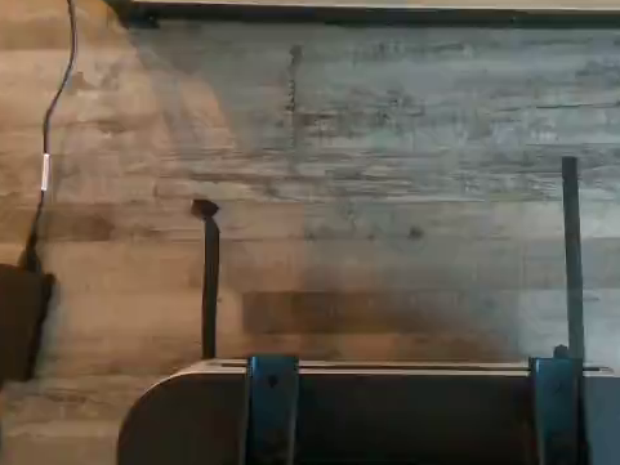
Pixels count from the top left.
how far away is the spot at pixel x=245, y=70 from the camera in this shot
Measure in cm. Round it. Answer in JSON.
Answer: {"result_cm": 101}
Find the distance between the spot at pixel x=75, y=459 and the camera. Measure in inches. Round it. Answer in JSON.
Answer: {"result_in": 40}
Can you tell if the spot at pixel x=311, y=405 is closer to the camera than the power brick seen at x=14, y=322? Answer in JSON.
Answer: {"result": true}
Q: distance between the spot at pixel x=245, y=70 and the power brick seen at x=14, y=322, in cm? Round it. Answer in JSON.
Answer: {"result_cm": 43}
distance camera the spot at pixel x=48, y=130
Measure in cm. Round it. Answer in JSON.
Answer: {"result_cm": 103}
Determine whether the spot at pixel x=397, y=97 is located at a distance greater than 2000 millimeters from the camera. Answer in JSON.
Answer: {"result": false}
